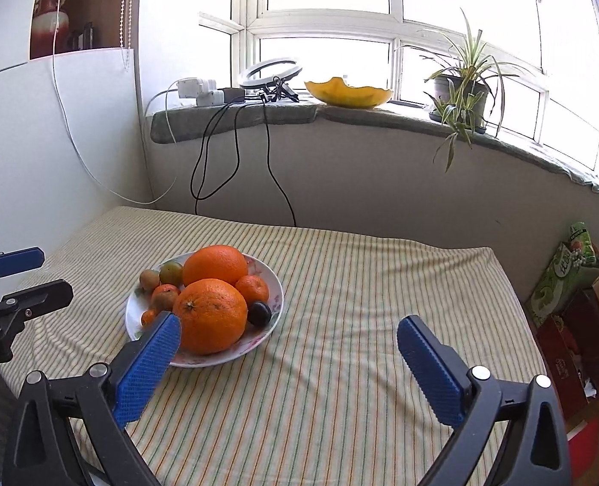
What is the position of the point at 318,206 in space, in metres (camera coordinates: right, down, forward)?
(0.042, -0.081, 0.577)

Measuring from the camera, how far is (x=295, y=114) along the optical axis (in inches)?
18.92

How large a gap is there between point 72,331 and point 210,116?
0.498 m

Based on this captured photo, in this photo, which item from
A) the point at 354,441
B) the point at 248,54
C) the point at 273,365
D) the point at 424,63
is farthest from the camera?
the point at 248,54

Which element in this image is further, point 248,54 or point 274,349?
point 248,54

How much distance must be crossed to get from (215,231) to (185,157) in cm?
26.1

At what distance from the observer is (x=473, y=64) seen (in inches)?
15.24

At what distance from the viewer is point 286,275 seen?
350mm

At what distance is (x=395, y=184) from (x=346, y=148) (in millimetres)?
127

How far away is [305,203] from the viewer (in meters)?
0.579

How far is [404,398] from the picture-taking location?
7.79 inches

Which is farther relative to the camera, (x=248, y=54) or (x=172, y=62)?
(x=248, y=54)

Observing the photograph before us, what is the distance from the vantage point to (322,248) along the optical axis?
403mm

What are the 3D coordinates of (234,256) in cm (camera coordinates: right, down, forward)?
(-7.1, 1.5, 28.1)

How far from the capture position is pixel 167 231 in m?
0.433

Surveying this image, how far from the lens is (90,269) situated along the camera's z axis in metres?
0.335

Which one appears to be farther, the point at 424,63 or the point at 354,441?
the point at 424,63

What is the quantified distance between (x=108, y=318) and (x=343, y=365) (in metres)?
0.285

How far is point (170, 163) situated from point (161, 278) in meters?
0.426

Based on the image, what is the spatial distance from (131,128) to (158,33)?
0.980 feet

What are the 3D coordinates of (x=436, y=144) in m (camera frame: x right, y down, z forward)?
(0.278, -0.196, 0.453)

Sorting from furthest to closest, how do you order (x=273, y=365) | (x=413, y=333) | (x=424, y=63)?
1. (x=424, y=63)
2. (x=273, y=365)
3. (x=413, y=333)

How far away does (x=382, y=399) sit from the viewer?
0.663 ft
